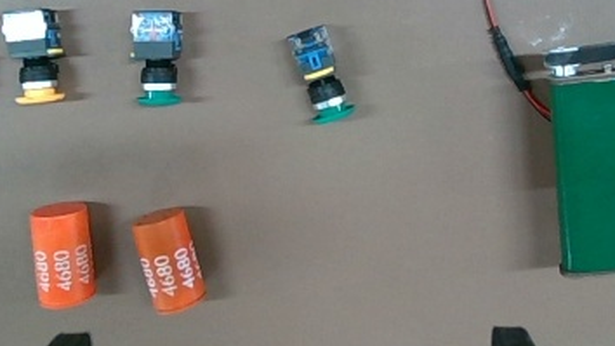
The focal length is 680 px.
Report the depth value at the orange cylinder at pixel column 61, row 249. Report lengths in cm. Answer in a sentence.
Along the camera's viewing axis, the orange cylinder at pixel column 61, row 249 is 56.2 cm out.
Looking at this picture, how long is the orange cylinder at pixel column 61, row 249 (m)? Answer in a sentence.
From one end to the other, the orange cylinder at pixel column 61, row 249 is roughly 0.087 m.
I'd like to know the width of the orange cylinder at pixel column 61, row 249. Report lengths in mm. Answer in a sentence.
Side to side, the width of the orange cylinder at pixel column 61, row 249 is about 46 mm.
